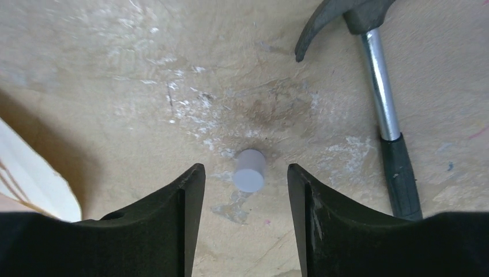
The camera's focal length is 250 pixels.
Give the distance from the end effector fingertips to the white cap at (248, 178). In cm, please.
0.8
